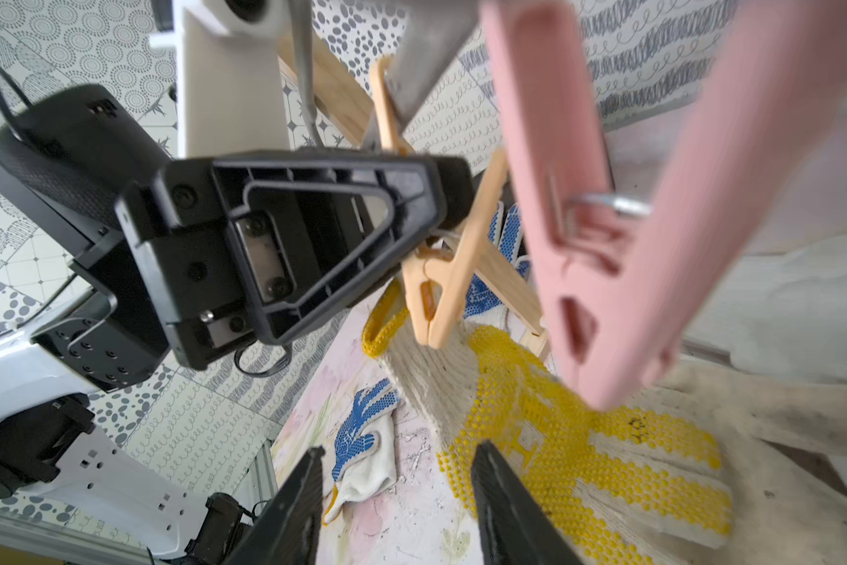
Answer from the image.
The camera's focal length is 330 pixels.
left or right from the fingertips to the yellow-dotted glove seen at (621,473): Right.
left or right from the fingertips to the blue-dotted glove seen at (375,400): Left.
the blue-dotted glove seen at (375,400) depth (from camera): 0.492 m.
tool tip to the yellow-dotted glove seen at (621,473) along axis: 0.054 m.
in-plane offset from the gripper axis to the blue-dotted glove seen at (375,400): Left 0.033 m; down 0.289 m.
